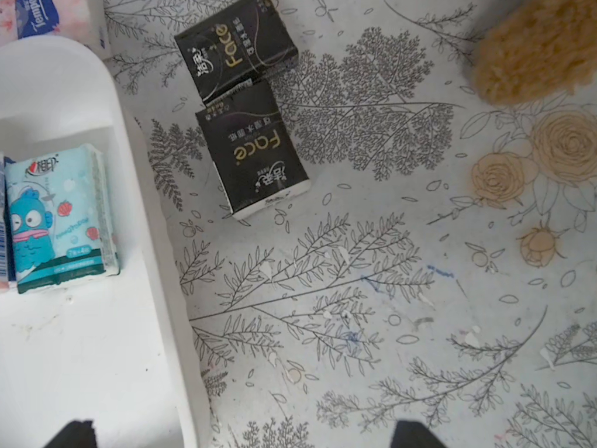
1. depth of the spot at pixel <454, 95>
approx. 24.3 centimetres
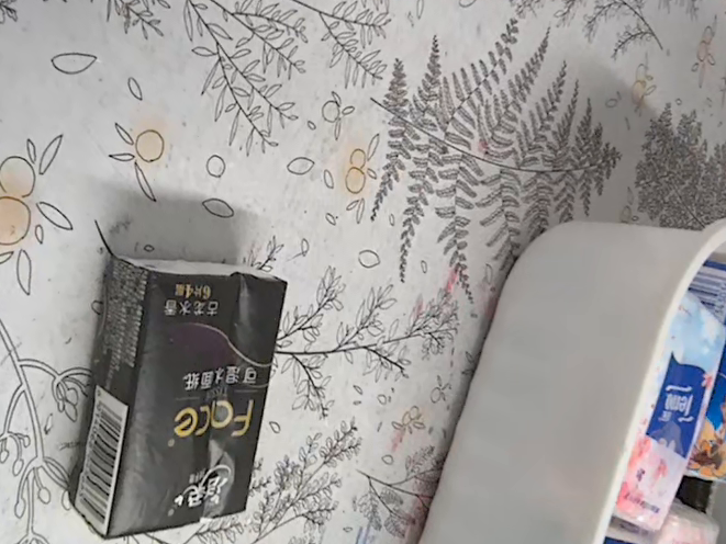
2. depth of the spot at pixel <91, 428>
approx. 18.1 centimetres
